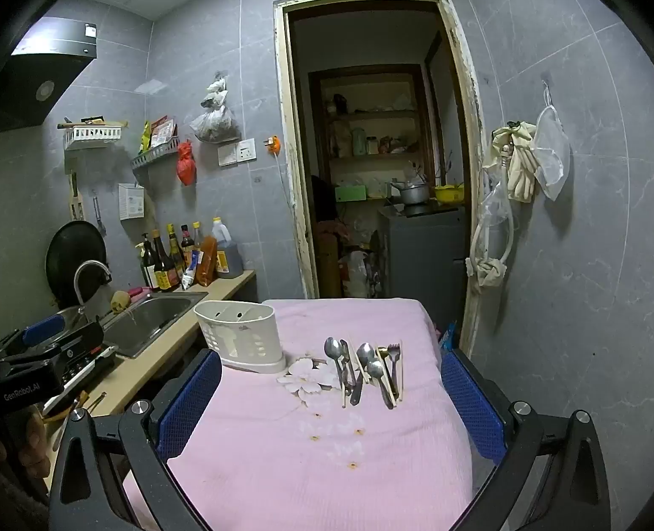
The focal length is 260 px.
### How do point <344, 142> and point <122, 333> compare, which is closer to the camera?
point <122, 333>

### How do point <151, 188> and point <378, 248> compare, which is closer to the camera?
point <151, 188>

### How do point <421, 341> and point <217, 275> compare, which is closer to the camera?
point <421, 341>

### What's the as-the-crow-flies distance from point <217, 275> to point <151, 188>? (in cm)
59.3 centimeters

